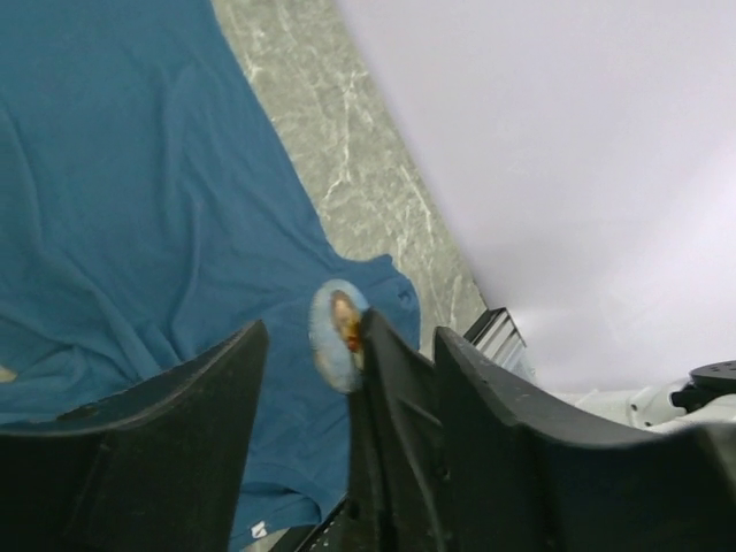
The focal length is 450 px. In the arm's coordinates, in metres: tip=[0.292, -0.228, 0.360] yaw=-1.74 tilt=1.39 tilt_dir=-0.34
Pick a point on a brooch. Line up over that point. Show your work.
Brooch: at (337, 337)
Where the gripper would land: (98, 424)
Gap right in the picture ≈ 0.011 m
Gap up in the picture ≈ 0.006 m
Picture right, in the arm's axes = (cos(yaw), sin(yaw)) = (cos(-1.74), sin(-1.74)) = (-0.168, -0.986)
Picture up, in the arm's axes = (-sin(yaw), cos(yaw)) = (0.986, -0.168)
Move = gap right · picture right + gap up · picture up = 0.011 · (-0.168, -0.986) + 0.006 · (0.986, -0.168) = (0.004, -0.012) m
New position = tip + move = (0.292, -0.228) + (0.004, -0.012) = (0.296, -0.240) m
Distance to move = √(0.004² + (-0.012)²) = 0.013 m
Already lined up (within 0.02 m)? 0.013 < 0.02, so yes
